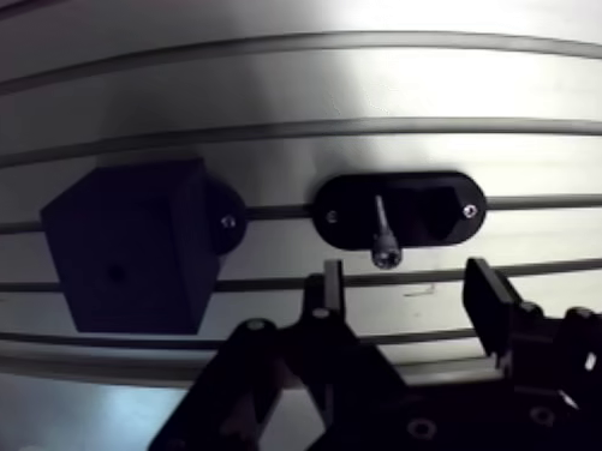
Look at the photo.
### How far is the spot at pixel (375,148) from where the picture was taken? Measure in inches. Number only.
10.2

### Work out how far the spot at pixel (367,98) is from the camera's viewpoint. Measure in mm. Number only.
248

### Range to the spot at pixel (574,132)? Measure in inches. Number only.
9.9

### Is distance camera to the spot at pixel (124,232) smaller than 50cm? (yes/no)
Yes.

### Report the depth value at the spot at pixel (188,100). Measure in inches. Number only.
9.9

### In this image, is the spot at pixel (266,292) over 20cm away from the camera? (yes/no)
Yes.

